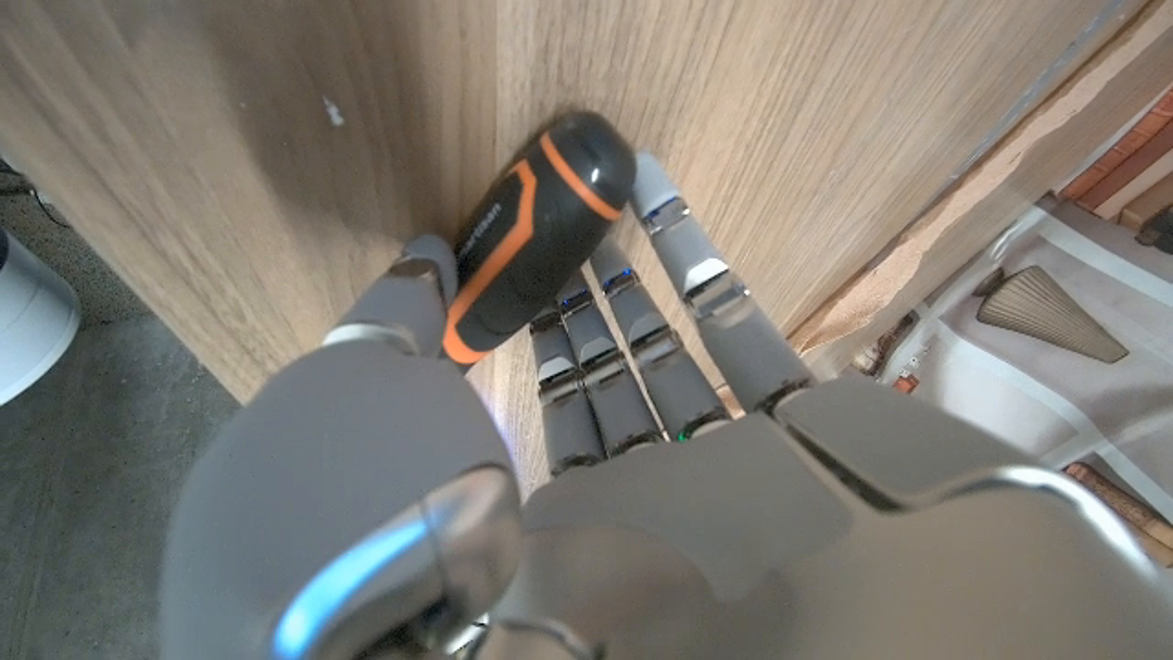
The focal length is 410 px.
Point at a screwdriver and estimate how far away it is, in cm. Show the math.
Pixel: (547, 211)
Opposite edges: (482, 200), (571, 276)
Size in the image = √((571 − 482)² + (276 − 200)²) = 117 px
True size ≈ 3.5 cm
Depth = focal length × true size / size in the image = 410 × 3.5 / 117 = 12.3 cm
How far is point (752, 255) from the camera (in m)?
0.261
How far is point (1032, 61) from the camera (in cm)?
23.6
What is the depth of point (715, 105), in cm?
15.9
